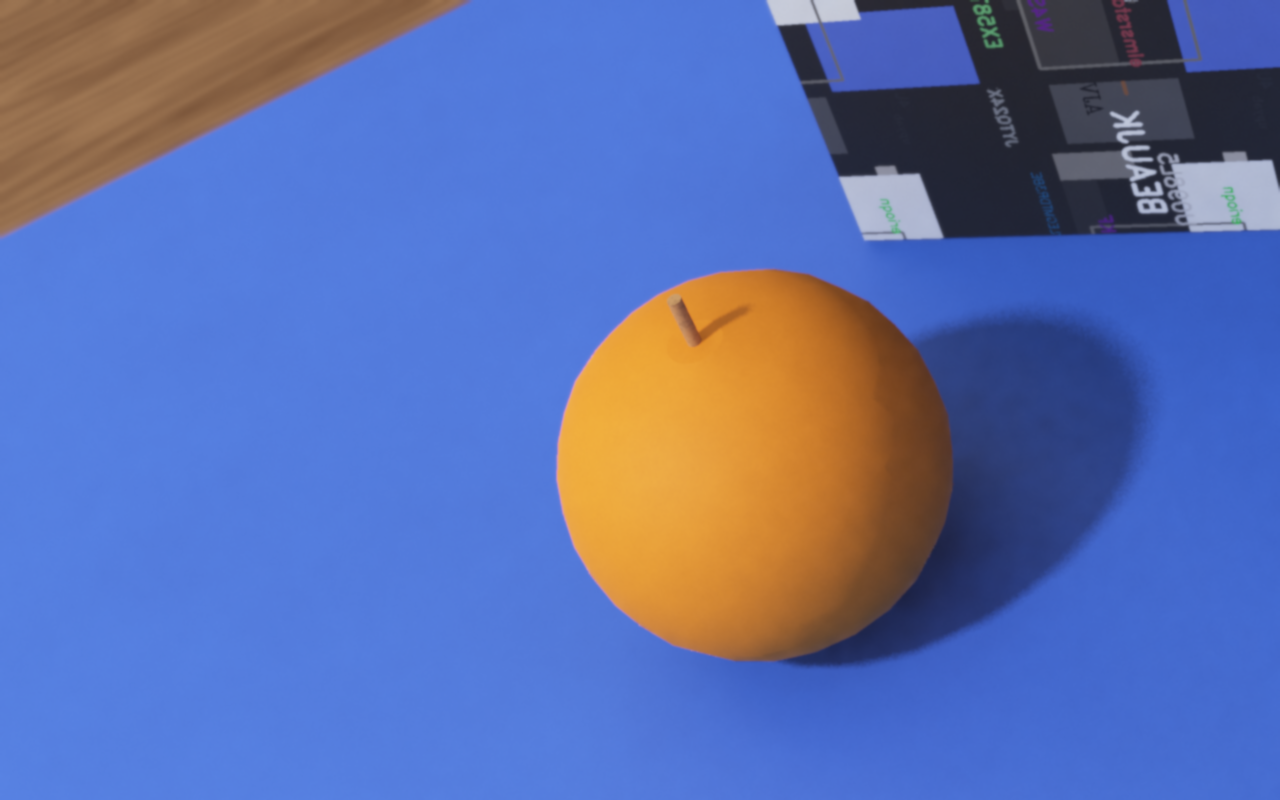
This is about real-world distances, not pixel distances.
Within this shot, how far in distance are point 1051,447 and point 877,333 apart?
0.182 feet

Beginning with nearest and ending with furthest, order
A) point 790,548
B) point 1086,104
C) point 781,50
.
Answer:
point 790,548
point 1086,104
point 781,50

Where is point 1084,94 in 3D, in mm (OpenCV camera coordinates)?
(82, -56, 472)

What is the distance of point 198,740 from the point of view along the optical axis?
49.4cm

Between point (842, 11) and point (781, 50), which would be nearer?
point (842, 11)

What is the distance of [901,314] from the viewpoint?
0.504 m

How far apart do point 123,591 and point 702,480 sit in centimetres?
16.7

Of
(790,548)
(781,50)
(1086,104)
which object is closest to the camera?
(790,548)

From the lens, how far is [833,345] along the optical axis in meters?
0.421

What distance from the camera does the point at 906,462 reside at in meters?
0.422

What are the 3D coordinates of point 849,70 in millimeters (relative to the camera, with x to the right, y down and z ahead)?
(40, -62, 486)

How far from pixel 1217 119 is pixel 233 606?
213 millimetres

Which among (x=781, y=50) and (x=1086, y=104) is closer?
(x=1086, y=104)

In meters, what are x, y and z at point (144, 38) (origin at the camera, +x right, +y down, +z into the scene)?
(-0.384, -0.280, 1.993)

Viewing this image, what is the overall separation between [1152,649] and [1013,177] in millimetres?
107

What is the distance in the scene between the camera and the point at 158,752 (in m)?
0.495

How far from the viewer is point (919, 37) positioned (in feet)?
1.554

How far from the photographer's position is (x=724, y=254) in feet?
1.755

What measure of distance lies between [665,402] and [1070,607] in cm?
8.1

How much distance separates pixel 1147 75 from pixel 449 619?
16.5cm

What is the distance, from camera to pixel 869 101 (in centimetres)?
49.1

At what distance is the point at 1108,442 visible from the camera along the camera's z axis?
18.24 inches

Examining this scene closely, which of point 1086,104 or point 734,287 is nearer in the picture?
point 734,287
